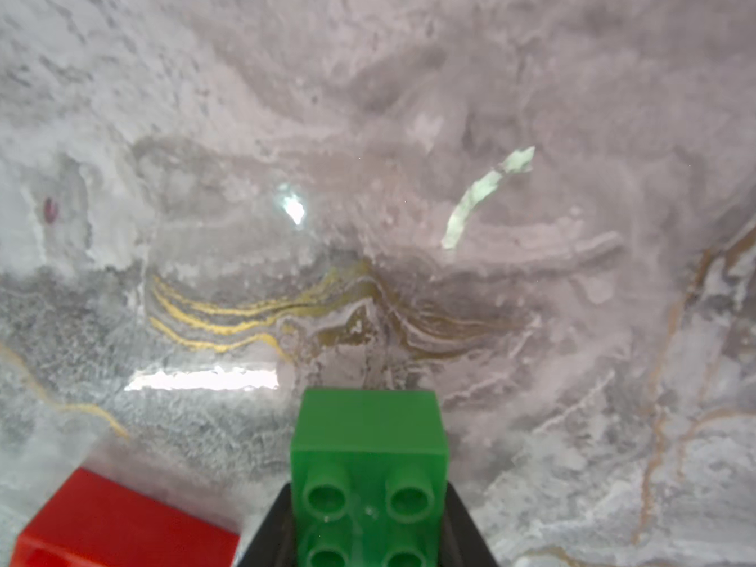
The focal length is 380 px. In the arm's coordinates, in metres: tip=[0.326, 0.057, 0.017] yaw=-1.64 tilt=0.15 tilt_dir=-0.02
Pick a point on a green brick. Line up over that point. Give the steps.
Green brick: at (369, 441)
Spot straight below the gripper: (365, 504)
Gap right in the image ~ 0.000 m
Gap up in the image ~ 0.028 m
Image right, in the arm's axes = (cos(yaw), sin(yaw)) = (cos(-1.64), sin(-1.64)) = (-0.069, -0.998)
Image up, in the arm's axes = (-sin(yaw), cos(yaw)) = (0.998, -0.069)
Move = gap right * image right + gap up * image up = 0.000 * (-0.069, -0.998) + 0.028 * (0.998, -0.069) = (0.028, -0.002) m
Goal = tip + move = (0.326, 0.057) + (0.028, -0.002) = (0.354, 0.055) m
Length of the move = sqrt(0.028**2 + (-0.002)**2) = 0.028 m
Lined up before the move (within 0.02 m)? 0.028 >= 0.02, so no
